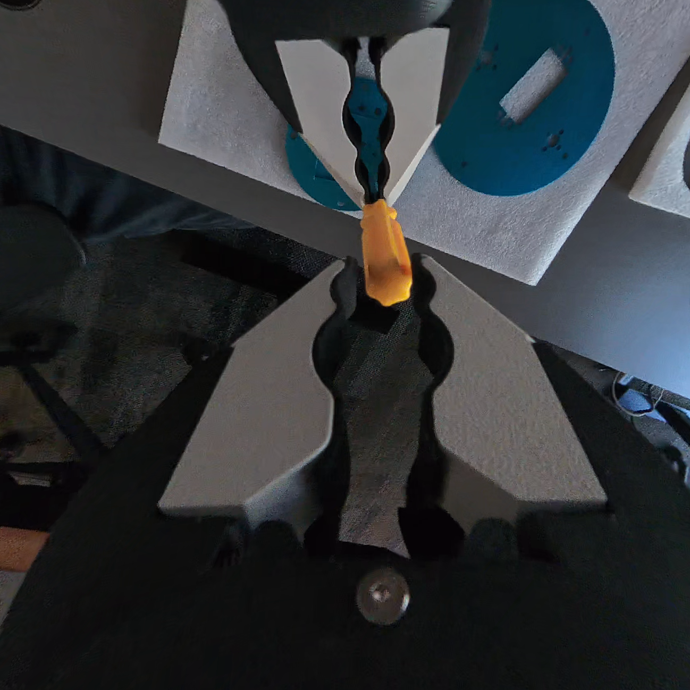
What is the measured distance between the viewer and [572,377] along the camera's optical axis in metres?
0.08

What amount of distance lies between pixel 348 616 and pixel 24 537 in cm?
43.9

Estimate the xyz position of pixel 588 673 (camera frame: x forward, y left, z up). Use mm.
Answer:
(46, -25, -34)

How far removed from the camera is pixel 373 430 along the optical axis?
144.6 cm

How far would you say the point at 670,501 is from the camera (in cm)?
6.2

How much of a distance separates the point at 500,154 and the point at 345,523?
1.69 m

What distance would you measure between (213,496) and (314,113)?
0.506 ft

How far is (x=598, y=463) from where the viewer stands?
68mm

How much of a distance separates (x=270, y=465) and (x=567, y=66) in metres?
0.28

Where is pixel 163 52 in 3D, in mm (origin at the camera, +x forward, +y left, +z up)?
(225, 96, 158)

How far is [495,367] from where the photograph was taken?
8.7cm

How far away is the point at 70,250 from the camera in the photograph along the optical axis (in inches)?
15.80

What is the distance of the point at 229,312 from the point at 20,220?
2.514 ft

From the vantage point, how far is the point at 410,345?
124.3 cm

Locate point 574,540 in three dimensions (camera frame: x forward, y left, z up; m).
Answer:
(0.060, -0.032, -0.027)

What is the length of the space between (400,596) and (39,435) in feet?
5.16

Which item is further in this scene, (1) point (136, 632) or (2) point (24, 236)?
(2) point (24, 236)

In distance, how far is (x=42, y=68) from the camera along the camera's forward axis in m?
0.23

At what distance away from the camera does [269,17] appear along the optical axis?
6.7 cm
